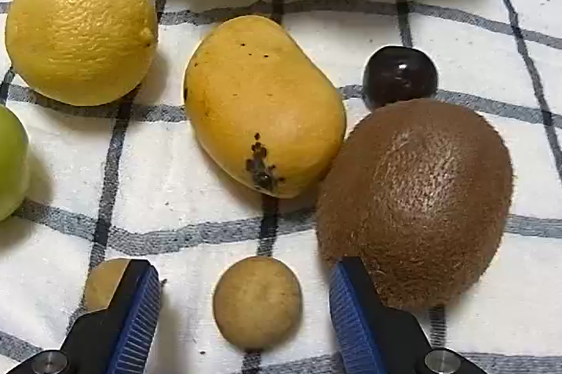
Operator: After a horizontal flip of the picture, which one should I tell a viewer is the leftmost, the brown kiwi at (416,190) or the lemon?
Robot: the brown kiwi
Operator: Drawing a vertical line through the brown kiwi, how many of the lemon and the brown kiwi lie strictly to its right in the picture: none or one?
Robot: none
Operator: Scanning this photo from bottom to top, which do you reach first, the yellow mango or the brown kiwi?
Robot: the brown kiwi
